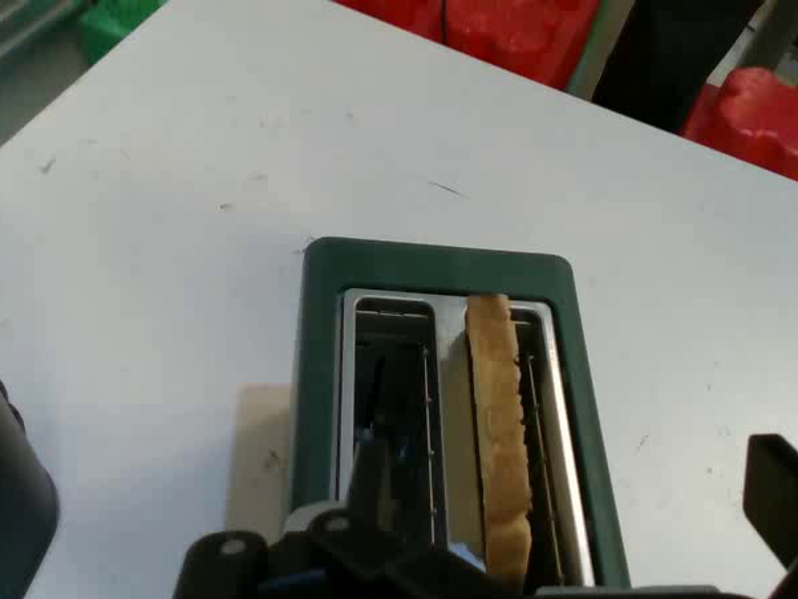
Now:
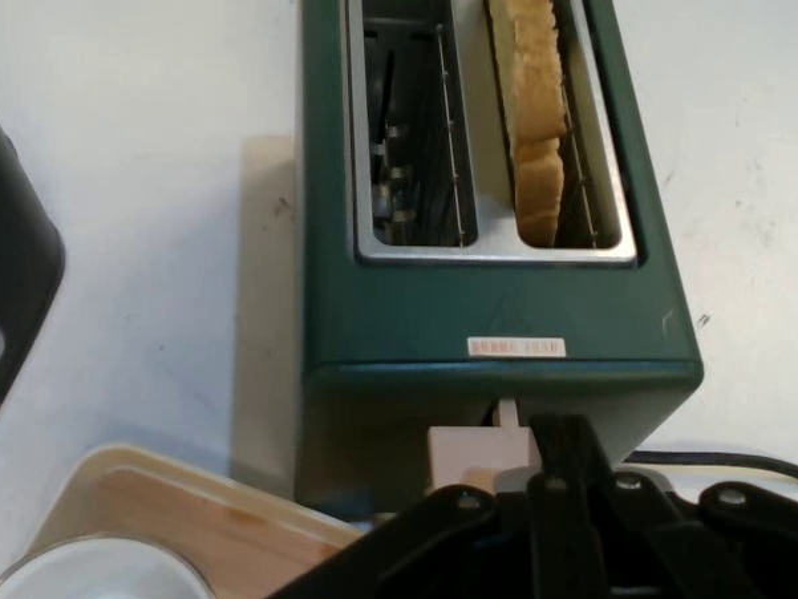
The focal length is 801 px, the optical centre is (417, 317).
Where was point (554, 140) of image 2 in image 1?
[522, 511]
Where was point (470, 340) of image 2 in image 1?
out of view
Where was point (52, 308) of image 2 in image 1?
[40, 565]
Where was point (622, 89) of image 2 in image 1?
[589, 430]
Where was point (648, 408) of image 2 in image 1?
out of view
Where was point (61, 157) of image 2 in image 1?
[67, 404]
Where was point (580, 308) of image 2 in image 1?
out of view
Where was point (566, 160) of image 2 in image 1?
[537, 489]
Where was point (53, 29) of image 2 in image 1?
[74, 273]
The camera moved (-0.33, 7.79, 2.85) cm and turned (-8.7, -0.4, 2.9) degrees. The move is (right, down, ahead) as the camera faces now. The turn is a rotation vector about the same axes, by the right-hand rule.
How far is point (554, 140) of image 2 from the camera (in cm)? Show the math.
Same point in image 1: (522, 511)
Lens distortion: small
Corrected for the turn = (522, 511) rotated by (8.7, 0.4, -2.9) degrees = (532, 381)
Shift in y = 381 - 140 = 241 px
Pixels from centre = 381 - 317 = 64 px
Depth = (focal length * move down - pixels from centre * move ahead) / shift = (801 * 7.79 - 64 * 2.85) / 241 = (6239.79 - 182.4) / 241 = 6057.39 / 241 = 25.1 cm
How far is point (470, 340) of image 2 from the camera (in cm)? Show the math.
Same point in image 1: out of view, so can't triangulate
Estimated depth: about 24.4 cm
